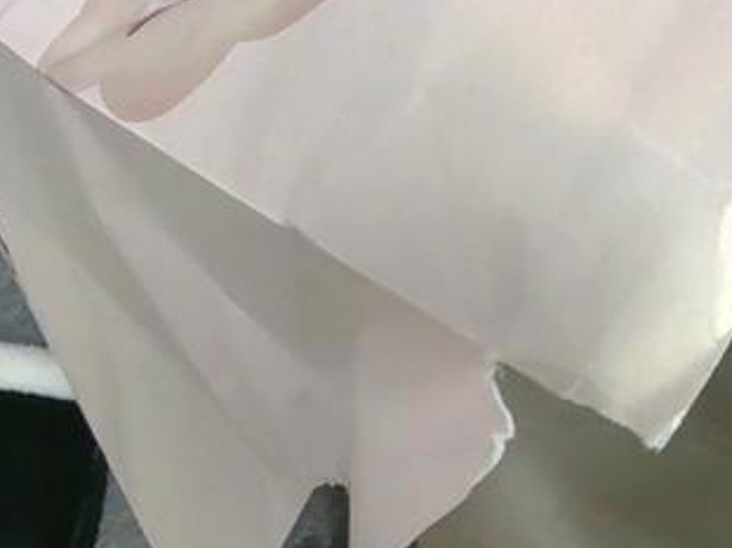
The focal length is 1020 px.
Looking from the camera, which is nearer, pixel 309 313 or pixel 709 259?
pixel 709 259

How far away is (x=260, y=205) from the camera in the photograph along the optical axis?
0.125 m

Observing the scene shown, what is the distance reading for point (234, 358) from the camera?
14.7 cm

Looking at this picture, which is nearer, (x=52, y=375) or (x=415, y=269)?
(x=415, y=269)

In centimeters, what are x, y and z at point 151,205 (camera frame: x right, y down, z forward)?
(-3.1, -1.0, 15.0)

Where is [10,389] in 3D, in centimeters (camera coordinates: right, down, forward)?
(-11.0, 3.6, 31.3)

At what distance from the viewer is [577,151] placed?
9.9 cm

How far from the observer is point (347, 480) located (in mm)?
129

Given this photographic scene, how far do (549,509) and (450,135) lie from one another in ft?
0.478

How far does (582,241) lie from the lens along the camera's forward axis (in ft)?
0.323

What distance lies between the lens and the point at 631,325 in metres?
0.096

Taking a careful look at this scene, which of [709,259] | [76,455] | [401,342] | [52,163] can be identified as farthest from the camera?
[76,455]

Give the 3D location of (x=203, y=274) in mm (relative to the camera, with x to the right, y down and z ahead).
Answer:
(-23, 0, 146)

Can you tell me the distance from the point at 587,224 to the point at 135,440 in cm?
10.9

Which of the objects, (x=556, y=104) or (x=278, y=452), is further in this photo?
(x=278, y=452)

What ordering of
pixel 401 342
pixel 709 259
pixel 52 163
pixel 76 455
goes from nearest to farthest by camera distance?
1. pixel 709 259
2. pixel 401 342
3. pixel 52 163
4. pixel 76 455

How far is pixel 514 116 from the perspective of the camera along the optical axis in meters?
0.104

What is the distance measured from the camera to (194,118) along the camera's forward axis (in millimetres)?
136

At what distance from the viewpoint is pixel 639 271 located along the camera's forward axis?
0.095 metres

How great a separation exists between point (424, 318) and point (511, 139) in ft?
0.073

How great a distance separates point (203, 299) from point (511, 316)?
59 millimetres

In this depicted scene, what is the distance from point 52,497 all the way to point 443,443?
0.754 ft
